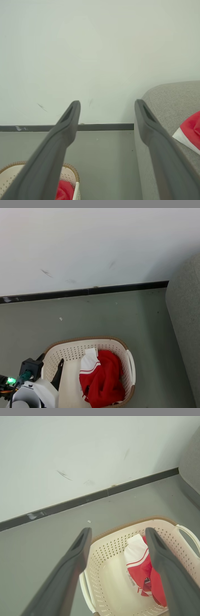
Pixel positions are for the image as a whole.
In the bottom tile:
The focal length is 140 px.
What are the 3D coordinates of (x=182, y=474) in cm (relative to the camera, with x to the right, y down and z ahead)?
(33.1, -16.7, 50.1)

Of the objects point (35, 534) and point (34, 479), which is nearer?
point (34, 479)

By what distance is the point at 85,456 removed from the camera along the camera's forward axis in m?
0.493

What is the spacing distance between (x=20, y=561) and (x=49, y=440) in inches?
17.24

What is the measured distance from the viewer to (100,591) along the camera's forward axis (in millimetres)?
399

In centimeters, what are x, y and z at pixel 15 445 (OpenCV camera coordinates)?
(-24.2, -20.5, 41.7)

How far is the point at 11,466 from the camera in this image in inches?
18.23

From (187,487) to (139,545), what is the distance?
1.131 feet

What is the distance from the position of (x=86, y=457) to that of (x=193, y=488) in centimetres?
41.9

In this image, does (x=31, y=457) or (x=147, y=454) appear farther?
(x=147, y=454)

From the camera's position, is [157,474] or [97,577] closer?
[97,577]

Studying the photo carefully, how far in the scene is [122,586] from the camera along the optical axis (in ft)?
1.389

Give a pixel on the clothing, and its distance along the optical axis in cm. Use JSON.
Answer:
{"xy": [138, 560], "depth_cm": 37.9}

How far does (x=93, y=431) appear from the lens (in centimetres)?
43.2

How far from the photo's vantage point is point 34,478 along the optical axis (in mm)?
514

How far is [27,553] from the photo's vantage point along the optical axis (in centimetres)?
56.4

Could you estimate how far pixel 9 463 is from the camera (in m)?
0.453

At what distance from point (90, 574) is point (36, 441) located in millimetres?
408
